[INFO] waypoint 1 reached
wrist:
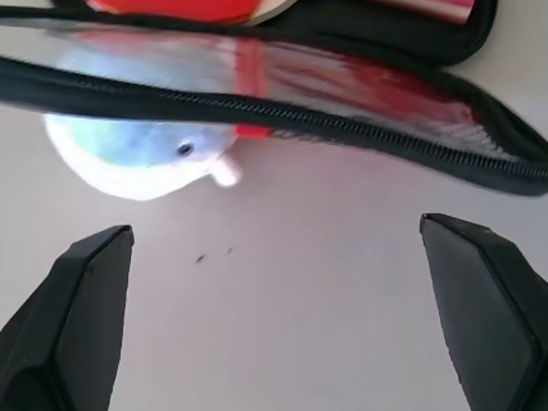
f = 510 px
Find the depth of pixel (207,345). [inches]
8.1 inches
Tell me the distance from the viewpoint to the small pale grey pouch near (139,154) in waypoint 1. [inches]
8.0 inches
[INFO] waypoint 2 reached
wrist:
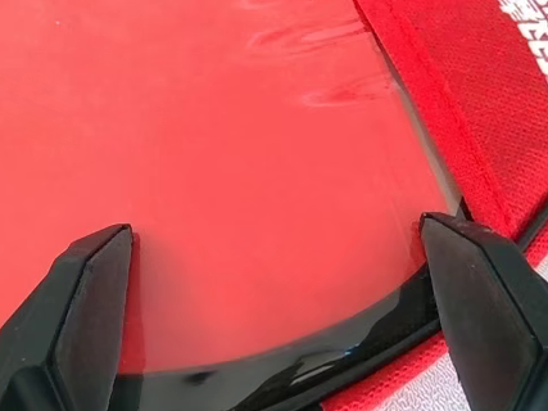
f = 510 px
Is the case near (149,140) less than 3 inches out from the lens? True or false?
false
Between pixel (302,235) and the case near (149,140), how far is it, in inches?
2.1 inches
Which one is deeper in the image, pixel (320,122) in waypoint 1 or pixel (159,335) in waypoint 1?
pixel (159,335) in waypoint 1
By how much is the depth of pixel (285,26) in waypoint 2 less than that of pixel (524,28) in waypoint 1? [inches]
4.8 inches
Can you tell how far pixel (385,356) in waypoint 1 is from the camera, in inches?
7.9 inches
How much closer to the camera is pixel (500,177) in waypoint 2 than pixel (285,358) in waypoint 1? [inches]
2.5 inches
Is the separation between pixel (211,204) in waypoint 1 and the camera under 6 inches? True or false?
false
